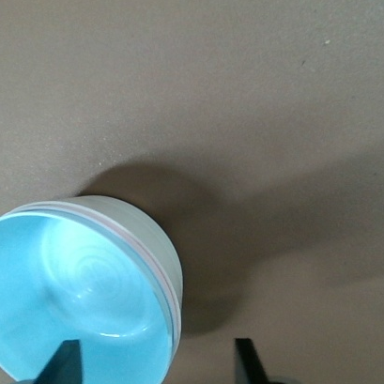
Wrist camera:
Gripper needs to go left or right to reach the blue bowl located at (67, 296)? left
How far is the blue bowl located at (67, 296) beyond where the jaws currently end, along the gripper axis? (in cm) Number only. 6.6
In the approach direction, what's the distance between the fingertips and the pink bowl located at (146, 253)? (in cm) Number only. 0.5
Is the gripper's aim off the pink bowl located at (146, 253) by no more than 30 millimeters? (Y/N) N
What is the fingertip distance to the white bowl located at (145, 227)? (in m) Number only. 0.061
